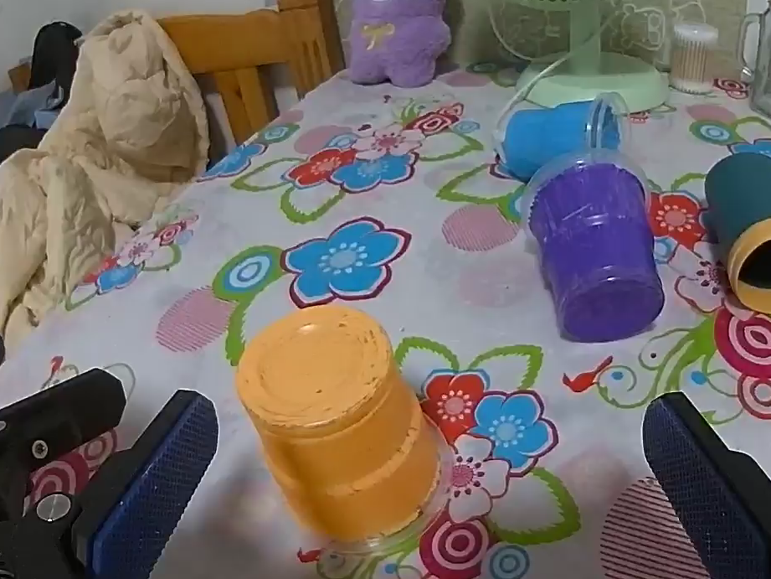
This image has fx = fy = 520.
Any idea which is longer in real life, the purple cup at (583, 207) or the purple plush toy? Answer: purple plush toy
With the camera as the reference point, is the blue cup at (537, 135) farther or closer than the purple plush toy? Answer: closer
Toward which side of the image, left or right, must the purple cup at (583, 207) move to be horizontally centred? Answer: left
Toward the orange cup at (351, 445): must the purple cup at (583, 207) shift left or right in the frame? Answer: left
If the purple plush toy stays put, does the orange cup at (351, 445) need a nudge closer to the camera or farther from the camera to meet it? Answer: farther
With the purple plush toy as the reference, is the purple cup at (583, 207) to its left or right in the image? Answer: right
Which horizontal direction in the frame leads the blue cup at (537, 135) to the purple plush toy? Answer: left
